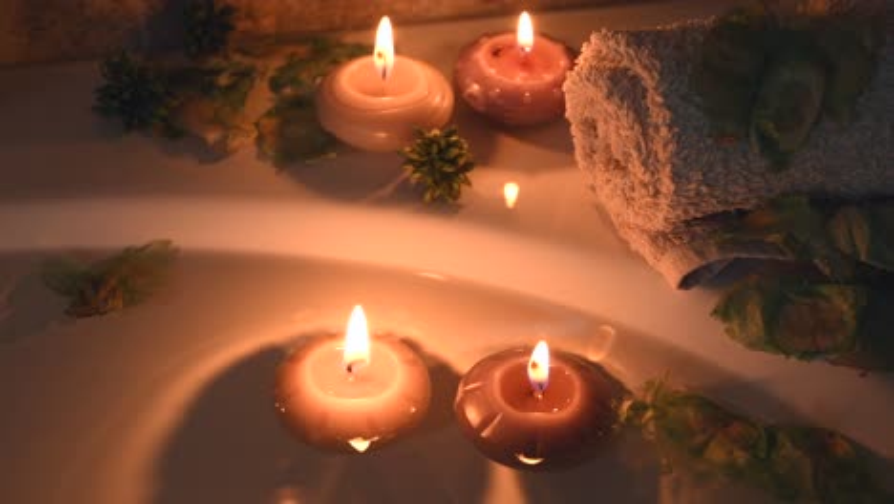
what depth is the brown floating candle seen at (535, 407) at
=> 44.9 centimeters
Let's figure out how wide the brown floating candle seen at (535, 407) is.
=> 4.7 centimeters
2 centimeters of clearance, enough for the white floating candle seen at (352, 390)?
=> No
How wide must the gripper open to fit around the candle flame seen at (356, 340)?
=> 0.7 centimeters
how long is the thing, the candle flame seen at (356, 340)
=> 2.0 centimeters
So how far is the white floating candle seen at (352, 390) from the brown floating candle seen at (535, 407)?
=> 5.5 centimeters
